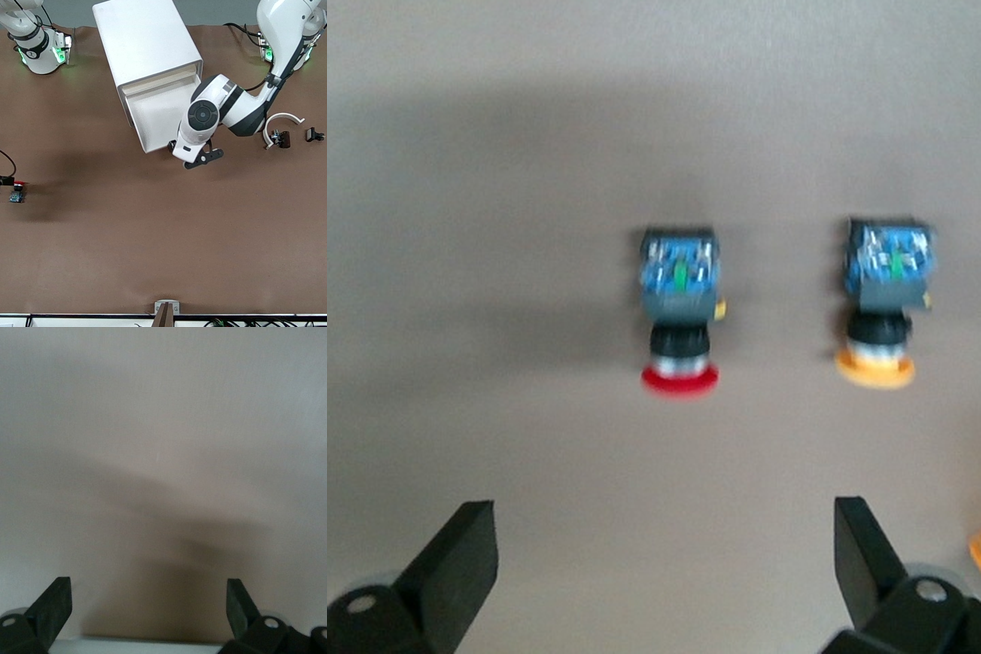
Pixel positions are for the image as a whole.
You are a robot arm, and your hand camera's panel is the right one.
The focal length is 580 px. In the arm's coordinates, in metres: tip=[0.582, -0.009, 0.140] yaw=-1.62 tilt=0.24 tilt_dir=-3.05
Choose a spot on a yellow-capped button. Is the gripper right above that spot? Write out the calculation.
Yellow-capped button: at (881, 319)
Spot straight below the gripper: (668, 343)
Gap right in the image ≈ 0.102 m
Gap up in the image ≈ 0.007 m
Image right, in the arm's axes = (cos(yaw), sin(yaw)) = (cos(-1.62), sin(-1.62)) = (-0.049, -0.999)
Image up, in the arm's axes = (-sin(yaw), cos(yaw)) = (0.999, -0.049)
Move = gap right * image right + gap up * image up = 0.102 * (-0.049, -0.999) + 0.007 * (0.999, -0.049) = (0.002, -0.102) m
New position = tip + move = (0.582, -0.009) + (0.002, -0.102) = (0.584, -0.111) m
Distance to move = sqrt(0.002^2 + (-0.102)^2) = 0.102 m
Lined up (within 0.02 m)? 0.102 >= 0.02, so no
